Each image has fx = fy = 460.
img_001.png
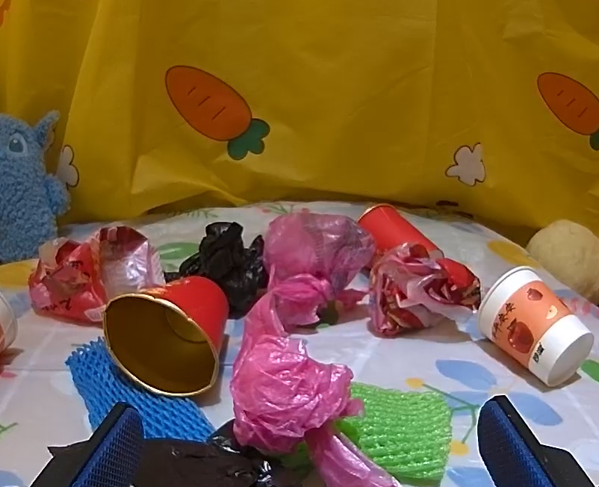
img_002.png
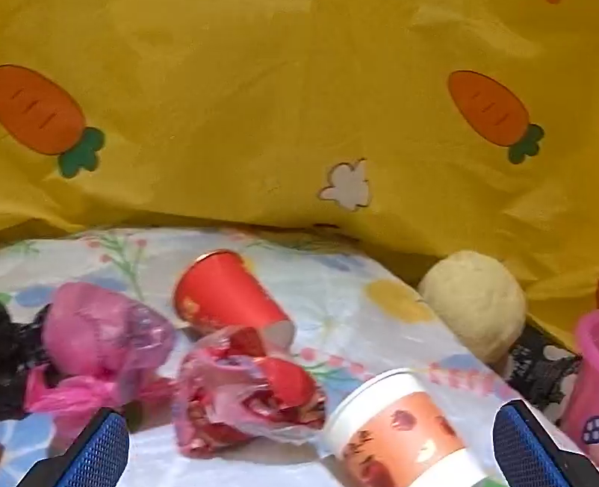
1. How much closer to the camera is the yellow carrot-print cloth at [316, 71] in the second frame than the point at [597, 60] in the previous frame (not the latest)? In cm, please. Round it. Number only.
17
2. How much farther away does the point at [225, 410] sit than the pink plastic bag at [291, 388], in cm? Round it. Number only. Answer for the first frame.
9
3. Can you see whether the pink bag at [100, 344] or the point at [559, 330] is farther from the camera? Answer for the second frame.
point at [559, 330]
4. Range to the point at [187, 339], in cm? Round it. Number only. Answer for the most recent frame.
37
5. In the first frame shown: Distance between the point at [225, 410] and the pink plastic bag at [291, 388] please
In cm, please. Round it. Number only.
11
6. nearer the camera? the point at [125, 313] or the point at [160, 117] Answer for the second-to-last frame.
point at [125, 313]
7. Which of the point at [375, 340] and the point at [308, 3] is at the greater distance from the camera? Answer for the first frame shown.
point at [308, 3]
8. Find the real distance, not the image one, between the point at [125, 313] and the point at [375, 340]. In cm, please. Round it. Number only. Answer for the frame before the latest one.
20
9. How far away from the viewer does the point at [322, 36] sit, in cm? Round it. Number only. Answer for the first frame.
53
